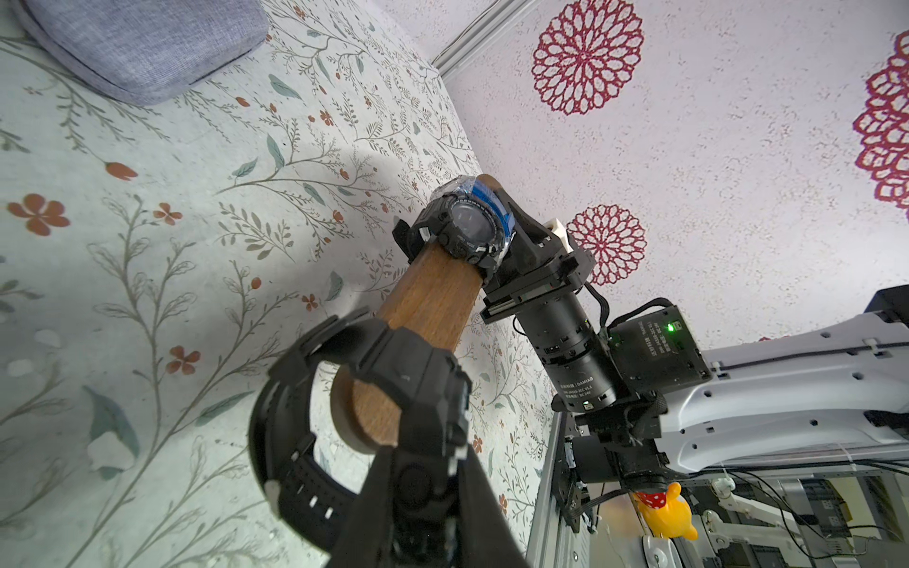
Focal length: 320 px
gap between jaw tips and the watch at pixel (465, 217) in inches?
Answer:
6.2
